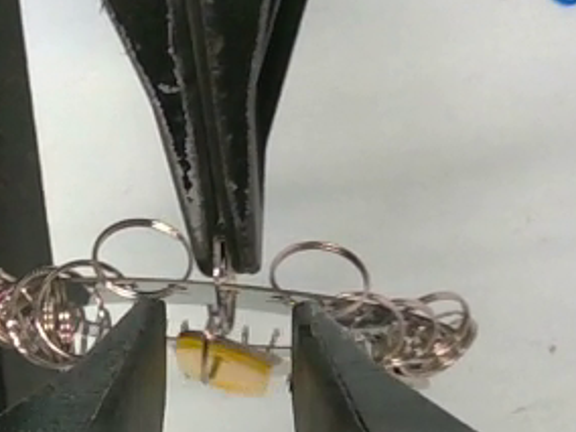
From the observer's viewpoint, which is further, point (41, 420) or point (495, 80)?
point (495, 80)

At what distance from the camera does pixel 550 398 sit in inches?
16.17

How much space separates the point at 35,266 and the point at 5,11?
0.15 metres

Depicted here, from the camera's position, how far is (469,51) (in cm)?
46.6

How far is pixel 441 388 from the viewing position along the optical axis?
0.41 meters

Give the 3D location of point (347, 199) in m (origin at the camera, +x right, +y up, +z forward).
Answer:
(0.032, 0.009, 0.433)

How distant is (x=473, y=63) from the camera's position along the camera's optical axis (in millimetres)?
464

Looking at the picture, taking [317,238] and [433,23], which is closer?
[317,238]

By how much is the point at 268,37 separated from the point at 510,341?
0.30m

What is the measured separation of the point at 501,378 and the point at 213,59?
313mm

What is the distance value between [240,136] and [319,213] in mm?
276

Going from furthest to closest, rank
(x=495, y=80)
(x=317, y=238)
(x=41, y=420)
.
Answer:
1. (x=495, y=80)
2. (x=317, y=238)
3. (x=41, y=420)

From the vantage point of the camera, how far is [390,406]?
0.306ft

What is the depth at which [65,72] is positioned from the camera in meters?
0.44

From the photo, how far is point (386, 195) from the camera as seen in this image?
0.43 meters

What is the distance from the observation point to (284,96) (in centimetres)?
44.7

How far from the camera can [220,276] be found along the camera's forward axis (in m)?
0.18

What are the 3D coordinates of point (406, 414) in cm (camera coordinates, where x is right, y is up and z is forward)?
(1.3, -2.2, 9.1)

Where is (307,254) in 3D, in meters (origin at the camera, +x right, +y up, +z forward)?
(0.010, -0.020, 0.421)

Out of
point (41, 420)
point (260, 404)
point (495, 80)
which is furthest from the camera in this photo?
point (495, 80)

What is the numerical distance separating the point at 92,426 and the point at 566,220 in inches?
15.57

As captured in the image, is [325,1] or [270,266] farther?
[325,1]

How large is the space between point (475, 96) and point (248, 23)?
336mm
